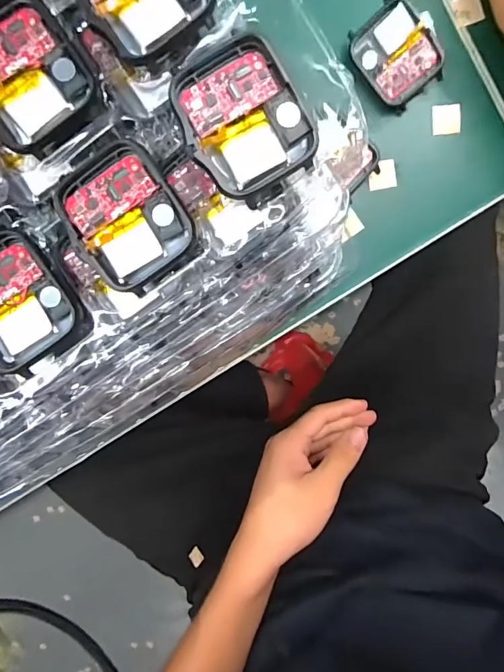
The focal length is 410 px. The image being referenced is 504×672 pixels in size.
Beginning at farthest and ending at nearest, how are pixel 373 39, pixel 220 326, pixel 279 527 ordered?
pixel 279 527 > pixel 373 39 > pixel 220 326

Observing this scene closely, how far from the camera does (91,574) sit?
3.307 ft

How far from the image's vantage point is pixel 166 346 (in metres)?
0.18

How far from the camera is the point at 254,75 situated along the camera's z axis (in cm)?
13.2

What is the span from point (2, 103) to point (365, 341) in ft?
1.34

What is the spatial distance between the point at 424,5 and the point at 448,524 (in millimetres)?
416

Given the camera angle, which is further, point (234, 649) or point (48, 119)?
point (234, 649)

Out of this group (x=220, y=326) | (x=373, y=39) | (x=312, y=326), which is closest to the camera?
(x=220, y=326)

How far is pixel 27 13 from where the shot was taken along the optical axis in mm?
134

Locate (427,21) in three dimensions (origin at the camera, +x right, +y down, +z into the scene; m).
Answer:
(0.089, -0.158, 0.209)

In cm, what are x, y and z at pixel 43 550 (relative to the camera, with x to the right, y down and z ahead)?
(-48.8, 50.2, 96.9)

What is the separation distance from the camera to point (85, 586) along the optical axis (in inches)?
39.33

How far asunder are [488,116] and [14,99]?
0.778 ft

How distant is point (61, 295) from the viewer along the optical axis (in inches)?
5.68

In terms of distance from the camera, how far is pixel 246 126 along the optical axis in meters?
0.14

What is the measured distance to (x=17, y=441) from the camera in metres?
0.18

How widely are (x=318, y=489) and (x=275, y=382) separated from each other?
359 mm

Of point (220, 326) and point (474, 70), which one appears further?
point (474, 70)

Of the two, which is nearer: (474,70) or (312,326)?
(474,70)

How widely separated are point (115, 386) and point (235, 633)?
0.816 feet

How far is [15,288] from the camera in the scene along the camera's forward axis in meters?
0.15

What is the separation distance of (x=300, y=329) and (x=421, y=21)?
765mm

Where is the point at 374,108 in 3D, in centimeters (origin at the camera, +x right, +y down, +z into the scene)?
(6.9, -12.7, 23.2)
